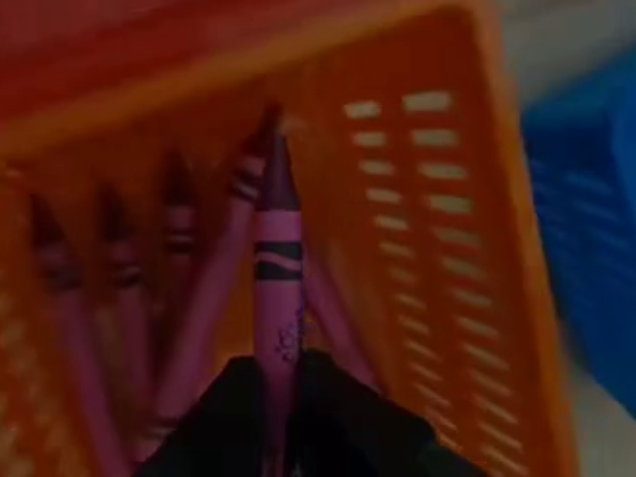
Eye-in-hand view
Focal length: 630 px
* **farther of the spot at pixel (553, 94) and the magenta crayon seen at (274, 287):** spot at pixel (553, 94)
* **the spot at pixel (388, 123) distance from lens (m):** 0.14
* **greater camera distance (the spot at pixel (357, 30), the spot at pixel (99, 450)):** spot at pixel (99, 450)
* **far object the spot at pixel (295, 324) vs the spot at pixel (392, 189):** spot at pixel (392, 189)
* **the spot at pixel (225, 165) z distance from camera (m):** 0.15
